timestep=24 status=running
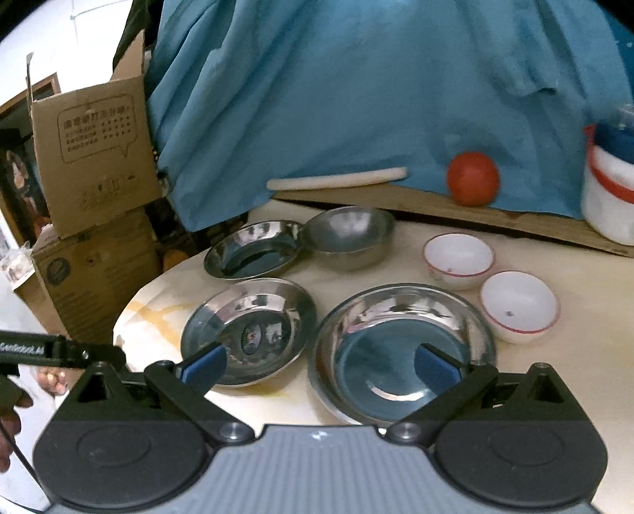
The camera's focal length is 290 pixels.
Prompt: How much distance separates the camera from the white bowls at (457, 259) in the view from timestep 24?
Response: 33.8 cm.

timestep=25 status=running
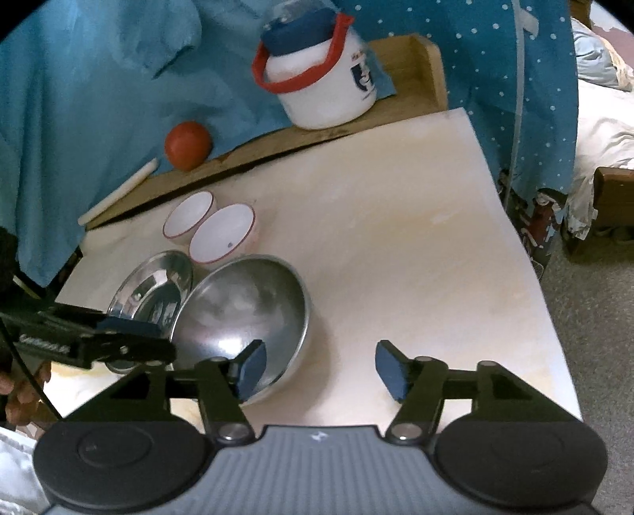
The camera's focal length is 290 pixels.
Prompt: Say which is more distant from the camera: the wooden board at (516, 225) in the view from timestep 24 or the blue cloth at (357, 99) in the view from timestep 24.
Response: I think the blue cloth.

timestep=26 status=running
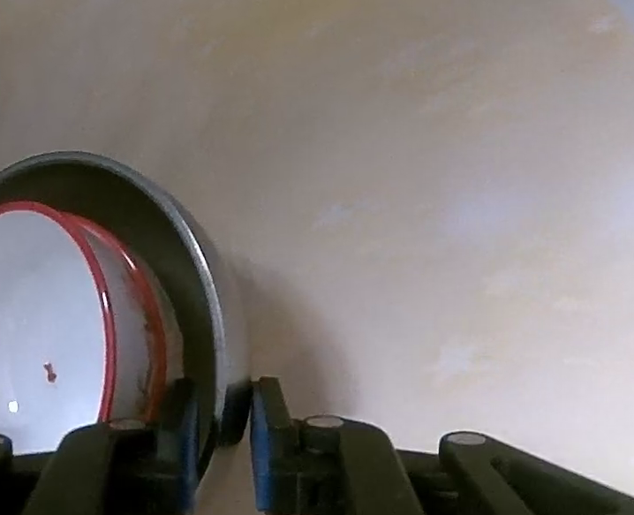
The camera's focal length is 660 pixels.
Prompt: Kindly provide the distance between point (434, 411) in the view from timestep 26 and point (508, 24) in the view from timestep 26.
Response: Approximately 12.2 cm.

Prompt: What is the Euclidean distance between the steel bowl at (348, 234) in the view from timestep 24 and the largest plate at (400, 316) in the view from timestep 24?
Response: Around 16.2 cm, point to point.

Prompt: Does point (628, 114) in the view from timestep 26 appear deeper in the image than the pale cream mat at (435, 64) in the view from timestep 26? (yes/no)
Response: No.

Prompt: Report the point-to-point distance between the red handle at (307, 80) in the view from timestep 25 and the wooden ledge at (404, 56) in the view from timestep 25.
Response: Approximately 15.9 cm.

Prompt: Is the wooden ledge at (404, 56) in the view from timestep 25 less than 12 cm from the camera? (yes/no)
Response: No.

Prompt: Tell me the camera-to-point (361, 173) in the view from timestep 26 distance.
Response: Estimated at 20.2 cm.

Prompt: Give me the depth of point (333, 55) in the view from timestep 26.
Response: That's 22.1 cm.

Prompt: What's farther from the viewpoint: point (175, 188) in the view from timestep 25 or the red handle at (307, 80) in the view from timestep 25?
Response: Point (175, 188) in the view from timestep 25 is deeper.

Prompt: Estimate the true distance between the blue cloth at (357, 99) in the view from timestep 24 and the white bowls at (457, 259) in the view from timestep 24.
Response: Looks like 28.0 cm.

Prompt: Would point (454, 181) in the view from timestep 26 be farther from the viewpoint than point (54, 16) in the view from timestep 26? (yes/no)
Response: No.

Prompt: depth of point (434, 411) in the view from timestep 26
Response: It's 16.9 cm away.

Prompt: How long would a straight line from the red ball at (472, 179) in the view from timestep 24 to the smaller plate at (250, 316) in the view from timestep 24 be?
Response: Around 32.3 cm, point to point.

